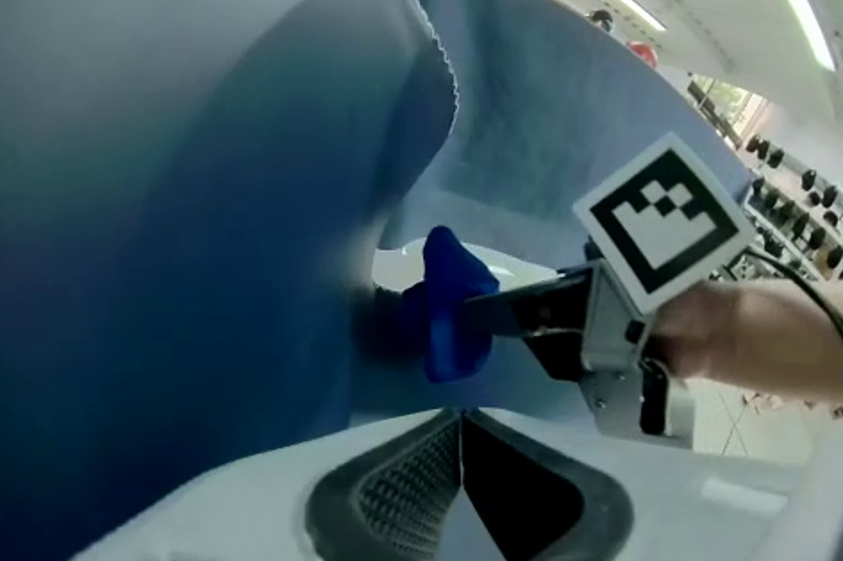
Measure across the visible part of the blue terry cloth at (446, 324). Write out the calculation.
True span ≈ 12.3 cm
Edge pixels: (439, 380), (457, 240)
Apparent span = √((457 − 439)² + (380 − 240)²) = 141 px
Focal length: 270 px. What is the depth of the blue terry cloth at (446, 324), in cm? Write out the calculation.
Depth = focal length × true span / apparent span = 270 × 12.3 / 141 = 23.6 cm
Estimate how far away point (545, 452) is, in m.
0.070
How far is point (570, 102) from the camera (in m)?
0.247
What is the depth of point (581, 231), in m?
0.385
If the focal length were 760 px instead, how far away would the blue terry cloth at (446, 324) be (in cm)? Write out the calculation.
Depth = focal length × true span / apparent span = 760 × 12.3 / 141 = 66.3 cm
